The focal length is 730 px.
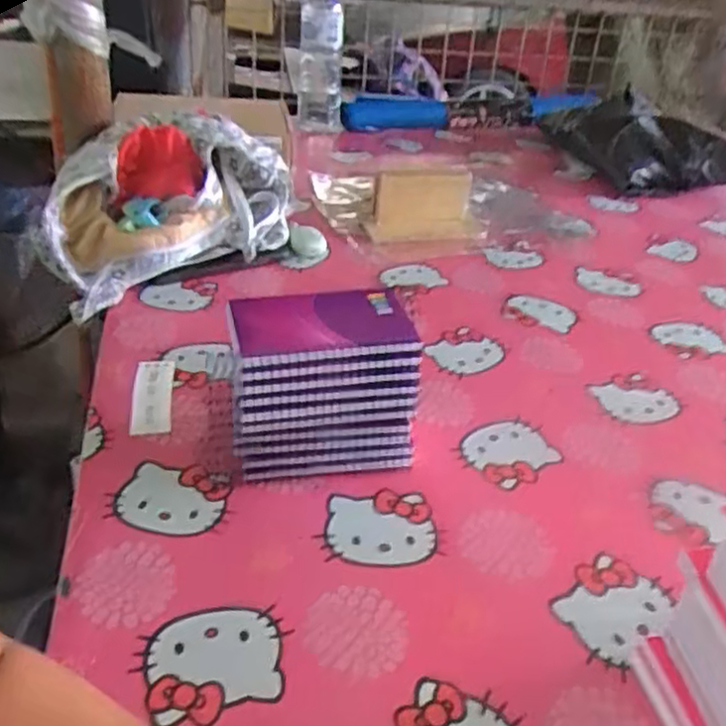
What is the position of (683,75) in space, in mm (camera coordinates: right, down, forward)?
(954, -854, 2183)

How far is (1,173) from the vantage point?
4.638 feet

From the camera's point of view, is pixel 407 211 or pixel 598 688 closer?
pixel 598 688

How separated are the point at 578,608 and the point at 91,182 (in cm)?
65.1

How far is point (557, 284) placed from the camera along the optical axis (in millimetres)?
899

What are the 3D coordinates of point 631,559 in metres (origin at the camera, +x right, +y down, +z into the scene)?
(0.188, 0.138, 0.515)

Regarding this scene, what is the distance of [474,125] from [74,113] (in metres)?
0.849

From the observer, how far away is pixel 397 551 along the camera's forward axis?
509mm

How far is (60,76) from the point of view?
0.849 meters

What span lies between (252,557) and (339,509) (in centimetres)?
7.6

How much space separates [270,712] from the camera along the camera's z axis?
408 mm

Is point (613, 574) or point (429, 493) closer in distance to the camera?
point (613, 574)

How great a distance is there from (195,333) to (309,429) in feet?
0.844

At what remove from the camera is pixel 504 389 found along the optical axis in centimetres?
68.6

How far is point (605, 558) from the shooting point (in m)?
0.513

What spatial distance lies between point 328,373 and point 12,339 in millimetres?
1374

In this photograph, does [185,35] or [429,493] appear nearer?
[429,493]

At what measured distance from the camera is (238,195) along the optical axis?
872mm

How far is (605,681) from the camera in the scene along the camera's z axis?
0.436 meters

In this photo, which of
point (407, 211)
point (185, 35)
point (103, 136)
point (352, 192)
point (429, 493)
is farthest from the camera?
point (185, 35)

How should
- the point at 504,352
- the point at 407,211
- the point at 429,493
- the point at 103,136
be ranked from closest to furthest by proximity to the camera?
the point at 429,493 < the point at 504,352 < the point at 103,136 < the point at 407,211

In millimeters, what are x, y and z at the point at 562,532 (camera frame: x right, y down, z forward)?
(145, 122, 531)

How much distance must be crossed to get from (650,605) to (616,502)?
0.308ft
